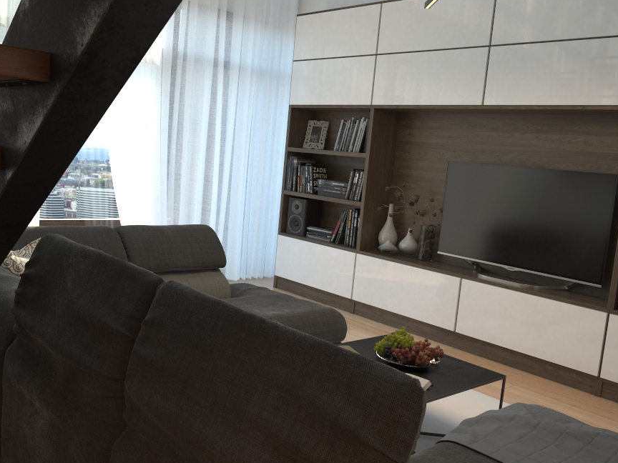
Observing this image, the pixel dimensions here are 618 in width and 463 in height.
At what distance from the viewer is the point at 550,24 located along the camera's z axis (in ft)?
12.9

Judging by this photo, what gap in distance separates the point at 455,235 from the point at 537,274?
0.63 metres

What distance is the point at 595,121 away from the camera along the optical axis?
4.07 m

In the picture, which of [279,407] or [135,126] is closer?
[279,407]

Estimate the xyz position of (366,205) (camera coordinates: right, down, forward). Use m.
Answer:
(0.46, -0.21, 5.13)

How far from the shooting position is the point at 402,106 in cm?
481

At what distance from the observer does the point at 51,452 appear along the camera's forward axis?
1.43m

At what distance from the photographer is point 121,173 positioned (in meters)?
4.95

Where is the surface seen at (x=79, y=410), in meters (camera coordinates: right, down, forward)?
(-0.49, 0.38, 1.34)

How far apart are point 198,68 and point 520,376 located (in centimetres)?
354

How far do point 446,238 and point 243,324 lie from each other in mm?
3888

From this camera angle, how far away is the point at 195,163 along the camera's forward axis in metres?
5.52

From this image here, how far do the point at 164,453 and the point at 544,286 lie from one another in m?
3.55

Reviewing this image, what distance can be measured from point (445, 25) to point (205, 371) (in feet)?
13.1

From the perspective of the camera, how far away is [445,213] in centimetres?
475

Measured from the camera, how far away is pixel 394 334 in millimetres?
2992

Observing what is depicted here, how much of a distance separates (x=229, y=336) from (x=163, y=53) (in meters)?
4.59

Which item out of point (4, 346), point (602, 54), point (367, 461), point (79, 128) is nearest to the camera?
point (367, 461)

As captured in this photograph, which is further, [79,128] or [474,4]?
[474,4]

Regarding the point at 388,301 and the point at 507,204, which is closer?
the point at 507,204

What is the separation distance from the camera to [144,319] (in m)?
1.21

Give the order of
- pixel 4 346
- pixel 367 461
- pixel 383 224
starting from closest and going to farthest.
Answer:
pixel 367 461 → pixel 4 346 → pixel 383 224

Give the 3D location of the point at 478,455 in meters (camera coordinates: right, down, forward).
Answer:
(0.50, 0.67, 1.90)
